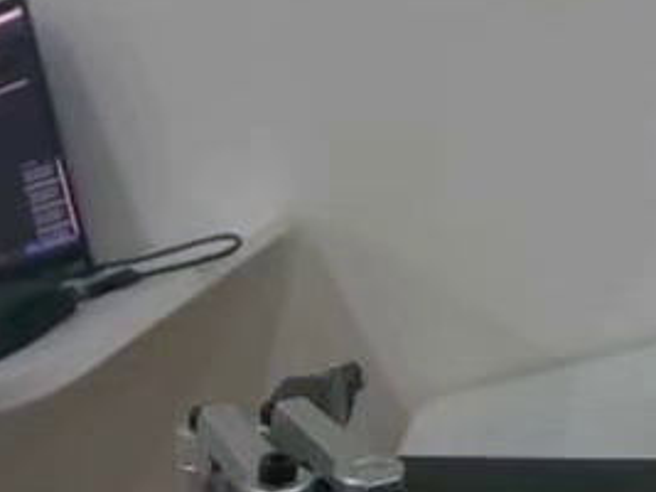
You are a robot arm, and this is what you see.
Please tell me the depth of the surface at (x=620, y=298) as seen from the camera.
(A) 25.8 in
(B) 13.0 in
A

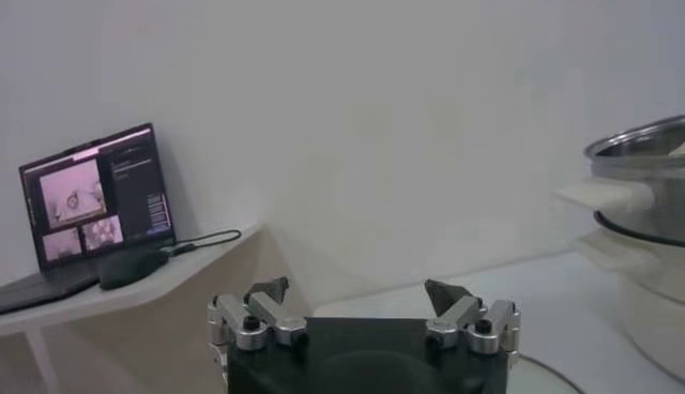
Please tell me the depth of the surface at (x=272, y=158) as seen from the camera.
(A) 14.3 in
(B) 53.3 in
(C) 7.4 in
(D) 27.6 in
D

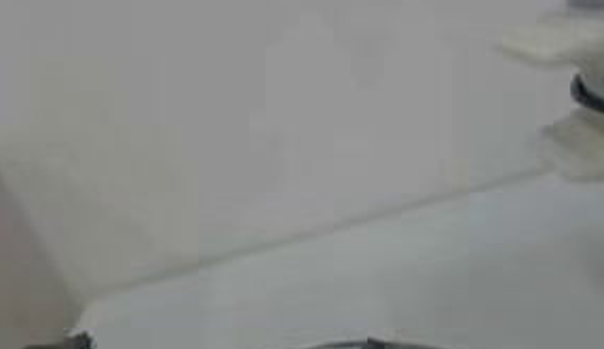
Please tell me the depth of the surface at (x=243, y=206) as seen from the camera.
(A) 58.7 in
(B) 27.6 in
B

